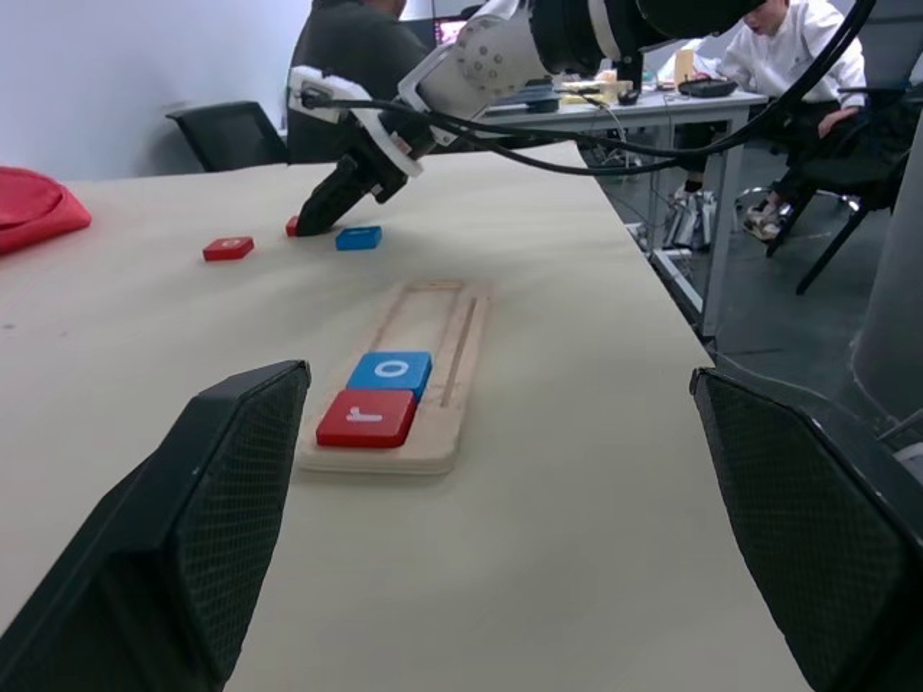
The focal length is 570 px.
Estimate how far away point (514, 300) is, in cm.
30.5
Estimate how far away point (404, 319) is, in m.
0.288
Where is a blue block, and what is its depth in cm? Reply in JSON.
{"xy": [382, 368], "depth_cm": 22.4}
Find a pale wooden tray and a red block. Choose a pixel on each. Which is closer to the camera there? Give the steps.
Pale wooden tray: pixel (450, 309), depth: about 29.2 cm
Red block: pixel (364, 417), depth: about 19.7 cm
Compare the depths: 19.7 < 29.2
Closer: red block
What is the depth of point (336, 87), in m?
0.377
